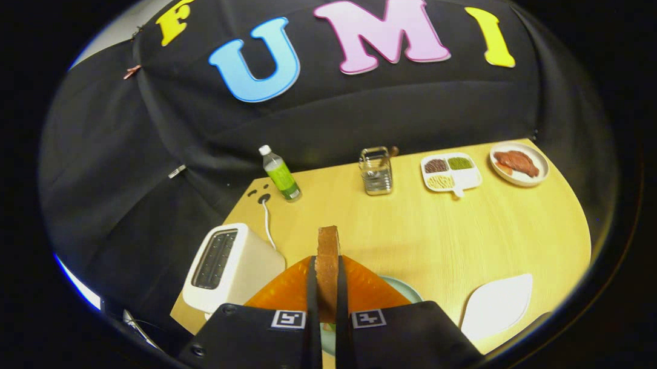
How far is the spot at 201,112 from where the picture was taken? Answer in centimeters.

around 66.6cm

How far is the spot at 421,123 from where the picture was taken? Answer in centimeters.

around 57.0cm

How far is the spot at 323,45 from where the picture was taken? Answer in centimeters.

around 43.8cm

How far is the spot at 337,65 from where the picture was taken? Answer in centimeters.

around 48.5cm

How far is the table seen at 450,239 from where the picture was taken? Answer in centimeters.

around 33.5cm

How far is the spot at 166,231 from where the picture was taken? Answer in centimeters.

around 68.5cm

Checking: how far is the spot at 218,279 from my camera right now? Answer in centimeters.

around 23.7cm

